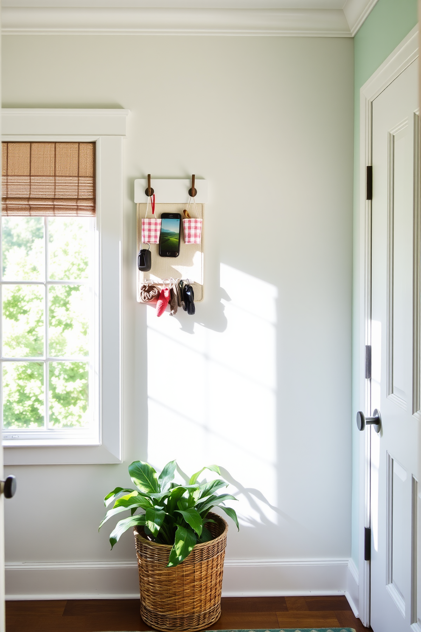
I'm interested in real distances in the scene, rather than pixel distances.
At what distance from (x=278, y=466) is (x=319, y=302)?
800mm

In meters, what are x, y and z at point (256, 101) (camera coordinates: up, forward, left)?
(0.98, 2.14, -0.21)

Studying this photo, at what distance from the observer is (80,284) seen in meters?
2.23

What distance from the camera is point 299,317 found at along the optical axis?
2.19 meters

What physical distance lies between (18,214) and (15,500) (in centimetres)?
132

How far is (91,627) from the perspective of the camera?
6.49ft

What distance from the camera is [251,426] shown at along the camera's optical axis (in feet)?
7.21

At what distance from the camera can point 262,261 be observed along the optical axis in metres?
2.17

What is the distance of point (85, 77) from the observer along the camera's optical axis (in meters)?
2.12

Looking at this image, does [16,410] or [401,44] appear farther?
[16,410]

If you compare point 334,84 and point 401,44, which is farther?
point 334,84

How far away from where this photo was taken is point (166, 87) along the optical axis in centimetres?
213

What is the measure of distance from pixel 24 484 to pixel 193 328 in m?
1.07

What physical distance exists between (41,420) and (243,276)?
1.20 m

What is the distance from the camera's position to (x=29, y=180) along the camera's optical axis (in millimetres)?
2131

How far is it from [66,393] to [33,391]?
16cm

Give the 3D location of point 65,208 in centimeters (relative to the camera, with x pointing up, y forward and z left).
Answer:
(49, 214, 66)

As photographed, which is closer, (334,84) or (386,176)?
(386,176)

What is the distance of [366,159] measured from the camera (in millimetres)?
1968

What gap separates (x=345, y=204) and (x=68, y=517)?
6.39 feet

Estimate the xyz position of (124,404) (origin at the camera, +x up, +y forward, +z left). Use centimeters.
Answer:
(-42, 219, 40)
